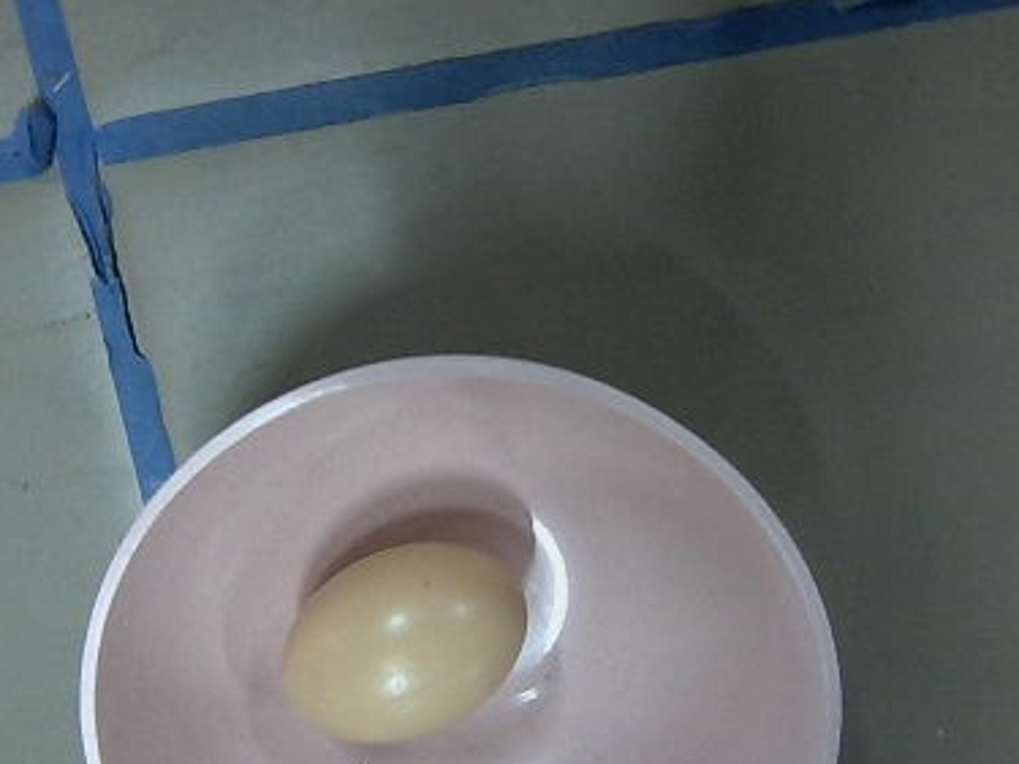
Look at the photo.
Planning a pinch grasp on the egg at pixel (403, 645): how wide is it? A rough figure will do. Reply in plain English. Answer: The egg at pixel (403, 645) has a width of 5 cm.
